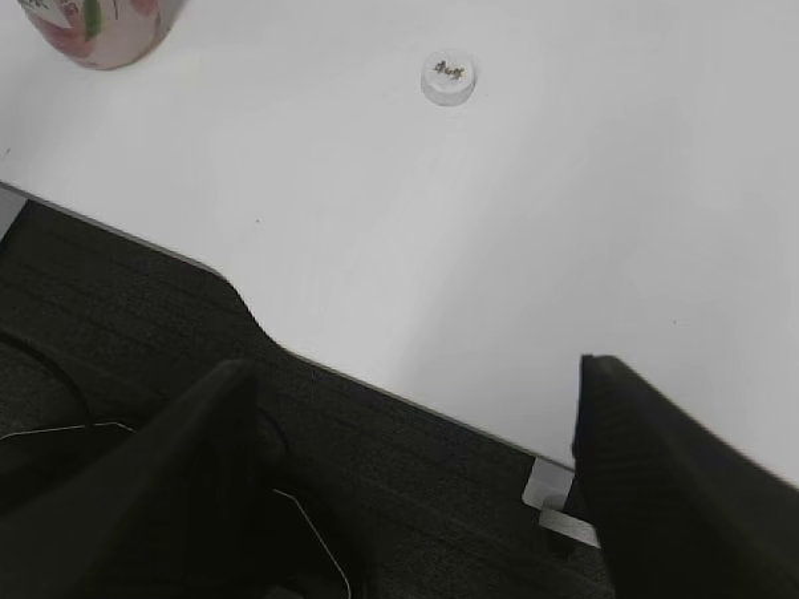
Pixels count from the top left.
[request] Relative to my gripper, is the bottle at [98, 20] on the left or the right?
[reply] Confirmed: left.
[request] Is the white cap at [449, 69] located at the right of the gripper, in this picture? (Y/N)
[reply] Y.
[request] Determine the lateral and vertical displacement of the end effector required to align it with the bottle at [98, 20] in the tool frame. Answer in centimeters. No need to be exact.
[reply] The gripper should go 16 centimeters left and 5 centimeters up.
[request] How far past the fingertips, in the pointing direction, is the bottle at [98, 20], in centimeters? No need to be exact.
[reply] Approximately 26 centimeters.
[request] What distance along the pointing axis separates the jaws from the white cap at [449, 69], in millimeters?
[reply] I'd say 265 millimeters.
